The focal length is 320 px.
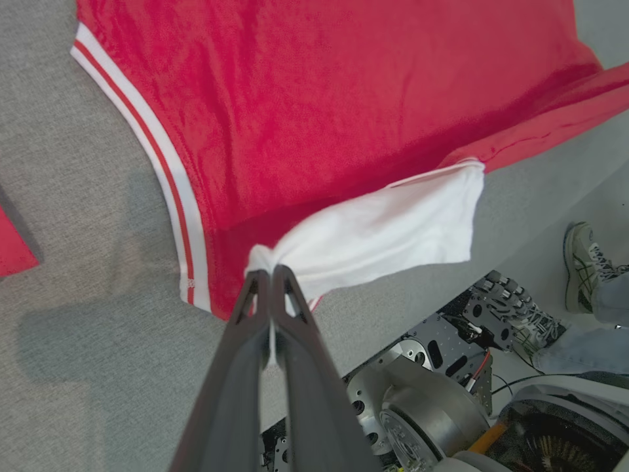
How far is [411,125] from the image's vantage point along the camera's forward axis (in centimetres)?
24.7

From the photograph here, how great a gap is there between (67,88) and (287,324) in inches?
6.83

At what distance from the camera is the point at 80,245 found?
15.9cm

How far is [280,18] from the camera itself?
0.193 metres

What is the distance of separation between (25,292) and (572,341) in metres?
0.936

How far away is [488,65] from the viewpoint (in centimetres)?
27.7

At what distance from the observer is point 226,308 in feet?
0.631

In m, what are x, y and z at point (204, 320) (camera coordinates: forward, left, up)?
(0.200, 0.072, -0.056)

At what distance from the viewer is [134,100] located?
0.162m

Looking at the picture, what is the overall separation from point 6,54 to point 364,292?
0.272 metres

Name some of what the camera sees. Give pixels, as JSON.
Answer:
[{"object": "floor", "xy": [533, 232]}]

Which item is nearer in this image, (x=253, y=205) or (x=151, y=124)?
(x=151, y=124)

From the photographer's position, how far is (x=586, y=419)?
0.305 m

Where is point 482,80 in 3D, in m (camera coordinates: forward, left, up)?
(0.276, -0.136, 0.126)

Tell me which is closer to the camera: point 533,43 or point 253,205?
point 253,205

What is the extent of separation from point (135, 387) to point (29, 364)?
2.30 inches

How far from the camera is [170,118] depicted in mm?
170

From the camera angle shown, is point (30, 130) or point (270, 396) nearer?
point (30, 130)
